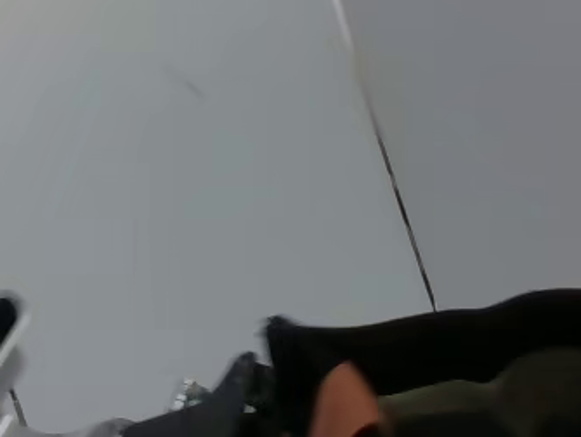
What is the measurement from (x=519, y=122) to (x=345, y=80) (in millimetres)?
225

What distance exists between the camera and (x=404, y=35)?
3.047ft

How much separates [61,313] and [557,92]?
17.43 inches

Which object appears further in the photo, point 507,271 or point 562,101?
point 507,271

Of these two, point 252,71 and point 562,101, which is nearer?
point 562,101

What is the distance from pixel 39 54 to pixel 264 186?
0.24 metres

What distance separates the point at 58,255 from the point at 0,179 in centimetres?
8.1

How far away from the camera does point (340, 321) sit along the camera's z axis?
3.264ft

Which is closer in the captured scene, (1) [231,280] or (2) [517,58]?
(2) [517,58]

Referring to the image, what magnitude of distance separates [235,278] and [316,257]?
0.08 metres

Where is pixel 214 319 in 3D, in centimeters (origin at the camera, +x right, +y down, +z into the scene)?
(-6.9, 9.2, 94.8)

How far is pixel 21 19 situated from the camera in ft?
2.92

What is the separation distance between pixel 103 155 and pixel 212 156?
0.332 ft

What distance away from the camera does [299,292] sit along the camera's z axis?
980 millimetres

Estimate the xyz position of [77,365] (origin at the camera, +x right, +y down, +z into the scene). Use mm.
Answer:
(-184, 127, 899)

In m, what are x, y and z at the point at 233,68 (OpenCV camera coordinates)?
(-0.052, -0.138, 0.960)

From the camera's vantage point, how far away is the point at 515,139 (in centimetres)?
83.5

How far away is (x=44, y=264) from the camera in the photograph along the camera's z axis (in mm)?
891

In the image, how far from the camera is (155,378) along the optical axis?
36.45 inches

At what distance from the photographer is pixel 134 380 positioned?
3.014 ft

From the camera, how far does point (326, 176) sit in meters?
0.99
